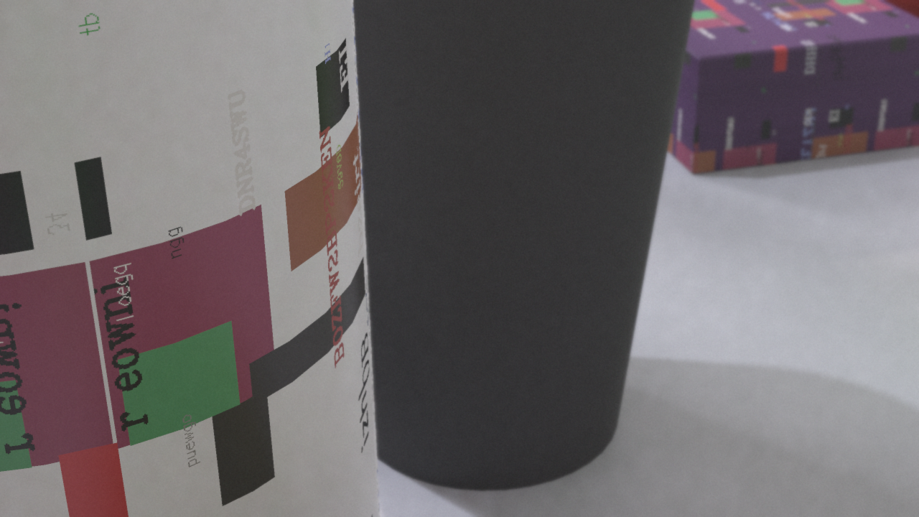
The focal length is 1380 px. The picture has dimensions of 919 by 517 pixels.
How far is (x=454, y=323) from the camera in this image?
0.859 feet

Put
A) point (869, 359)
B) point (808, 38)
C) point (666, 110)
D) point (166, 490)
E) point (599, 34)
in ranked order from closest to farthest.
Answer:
point (166, 490)
point (599, 34)
point (666, 110)
point (869, 359)
point (808, 38)

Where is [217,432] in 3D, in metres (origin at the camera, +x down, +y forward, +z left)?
(0.020, 0.156, 0.027)

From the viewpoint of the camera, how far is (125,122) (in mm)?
135

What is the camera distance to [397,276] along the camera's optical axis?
0.26 meters

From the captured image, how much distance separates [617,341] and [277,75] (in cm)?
14.7

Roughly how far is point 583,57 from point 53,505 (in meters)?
0.12

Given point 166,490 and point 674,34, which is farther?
point 674,34

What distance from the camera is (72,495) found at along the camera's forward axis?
0.489 feet

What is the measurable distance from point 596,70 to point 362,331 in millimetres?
79

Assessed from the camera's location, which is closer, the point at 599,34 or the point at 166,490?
the point at 166,490

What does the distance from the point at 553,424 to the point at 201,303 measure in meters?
0.14

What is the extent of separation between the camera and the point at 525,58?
232mm

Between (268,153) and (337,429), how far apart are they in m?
0.04

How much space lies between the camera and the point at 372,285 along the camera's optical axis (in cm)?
26.6

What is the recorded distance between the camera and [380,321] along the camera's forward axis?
27.0 cm

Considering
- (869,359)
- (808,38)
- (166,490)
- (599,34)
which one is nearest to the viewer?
(166,490)

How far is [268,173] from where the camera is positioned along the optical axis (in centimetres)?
15.0

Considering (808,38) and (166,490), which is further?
(808,38)

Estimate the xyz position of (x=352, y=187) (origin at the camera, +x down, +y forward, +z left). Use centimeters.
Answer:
(-0.9, 17.1, 1.3)

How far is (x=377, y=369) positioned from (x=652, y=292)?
0.11m

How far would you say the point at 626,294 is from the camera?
0.28 metres

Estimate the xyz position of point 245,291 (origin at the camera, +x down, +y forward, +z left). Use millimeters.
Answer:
(4, 152, 24)
